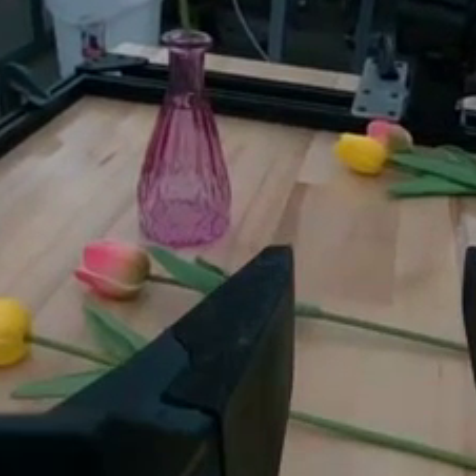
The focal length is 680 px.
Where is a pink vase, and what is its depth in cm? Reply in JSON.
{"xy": [184, 175], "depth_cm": 47.7}
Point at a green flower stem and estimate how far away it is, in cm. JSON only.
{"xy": [361, 434], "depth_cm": 35.1}
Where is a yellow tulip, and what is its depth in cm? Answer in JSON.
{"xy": [361, 150], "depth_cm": 61.1}
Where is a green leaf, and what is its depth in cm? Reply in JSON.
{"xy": [24, 390], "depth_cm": 34.8}
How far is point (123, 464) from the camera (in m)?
0.036
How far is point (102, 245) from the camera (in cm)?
43.3
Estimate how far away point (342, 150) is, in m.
0.620
